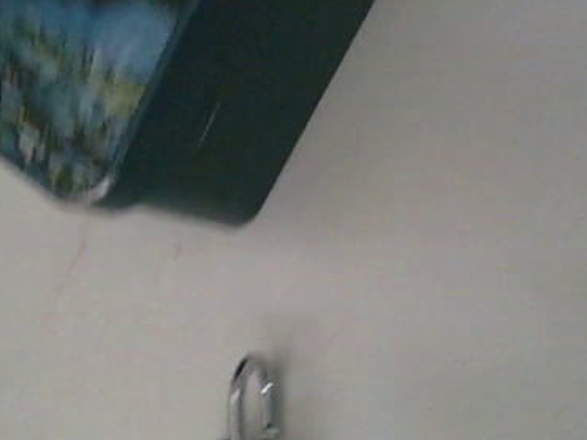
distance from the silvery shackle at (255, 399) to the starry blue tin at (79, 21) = 0.12 m
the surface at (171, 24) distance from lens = 0.13 m
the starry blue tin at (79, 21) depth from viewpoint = 0.15 m
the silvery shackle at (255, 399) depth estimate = 0.20 m
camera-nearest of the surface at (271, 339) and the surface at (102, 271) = the surface at (271, 339)
